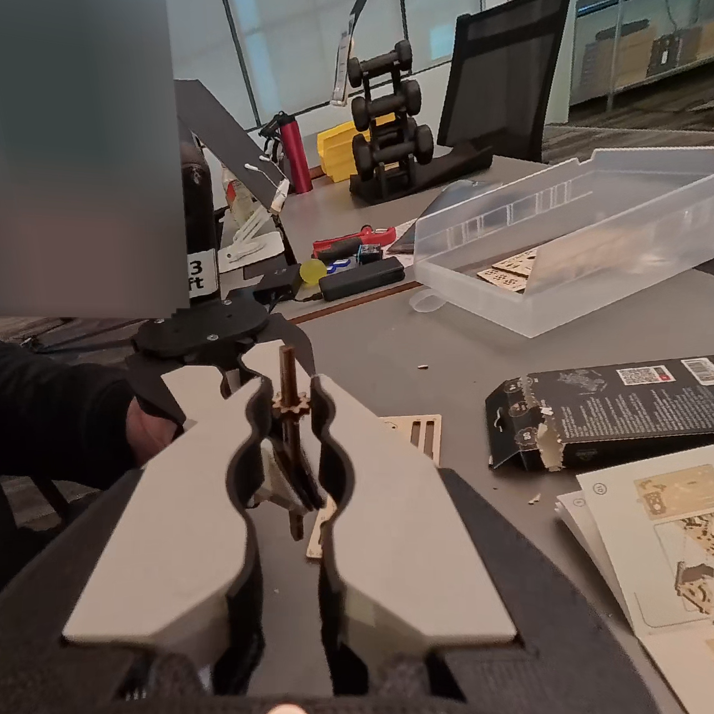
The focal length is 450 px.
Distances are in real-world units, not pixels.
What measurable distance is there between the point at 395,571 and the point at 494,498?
11.40 inches

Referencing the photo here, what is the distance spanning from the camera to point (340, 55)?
228.0 cm

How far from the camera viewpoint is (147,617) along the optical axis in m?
0.056

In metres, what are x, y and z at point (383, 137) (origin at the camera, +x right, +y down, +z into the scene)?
(0.051, -0.525, 1.224)

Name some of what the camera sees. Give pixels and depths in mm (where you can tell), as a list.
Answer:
- rod (289, 382): 149 mm
- clear plastic box (578, 238)

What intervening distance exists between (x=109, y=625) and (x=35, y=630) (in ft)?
0.033

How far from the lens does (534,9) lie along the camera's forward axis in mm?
1496

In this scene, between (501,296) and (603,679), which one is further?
(501,296)

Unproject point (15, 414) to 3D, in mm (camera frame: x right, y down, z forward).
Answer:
(-250, 42, 292)

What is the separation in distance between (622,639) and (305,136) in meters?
5.125

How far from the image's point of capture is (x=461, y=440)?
39.6 cm

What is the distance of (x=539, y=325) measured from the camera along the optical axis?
512 millimetres

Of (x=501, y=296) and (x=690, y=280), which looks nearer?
(x=501, y=296)

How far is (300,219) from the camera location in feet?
4.212

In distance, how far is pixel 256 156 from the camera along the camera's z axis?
1.097m

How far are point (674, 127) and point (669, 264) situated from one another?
3.988m

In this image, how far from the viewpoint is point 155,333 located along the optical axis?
0.763 feet
